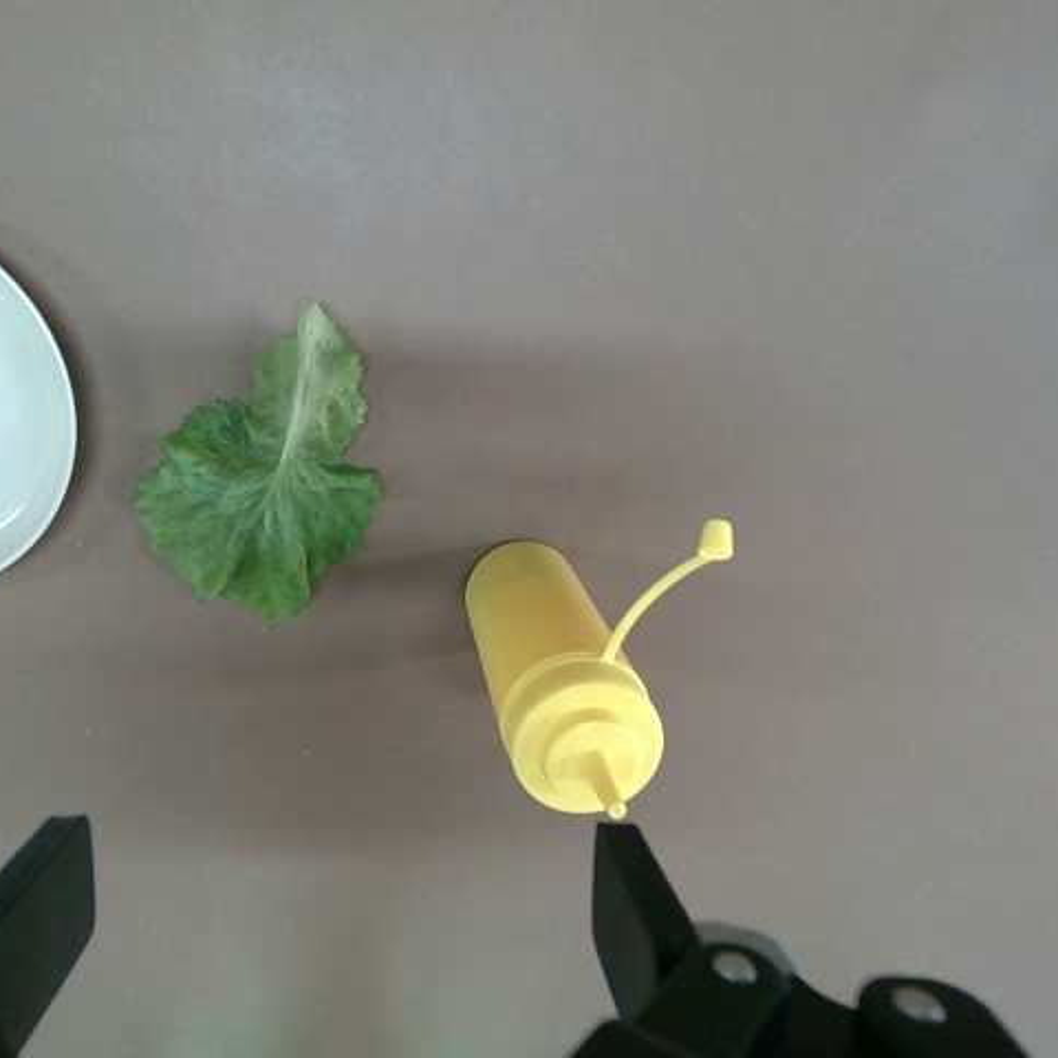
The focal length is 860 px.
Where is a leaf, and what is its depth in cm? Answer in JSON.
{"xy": [254, 505], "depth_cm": 45.2}
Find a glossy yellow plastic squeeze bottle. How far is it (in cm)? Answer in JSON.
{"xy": [576, 717], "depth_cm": 33.1}
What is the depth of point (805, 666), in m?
0.521
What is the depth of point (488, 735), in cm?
52.7
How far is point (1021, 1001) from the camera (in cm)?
62.1
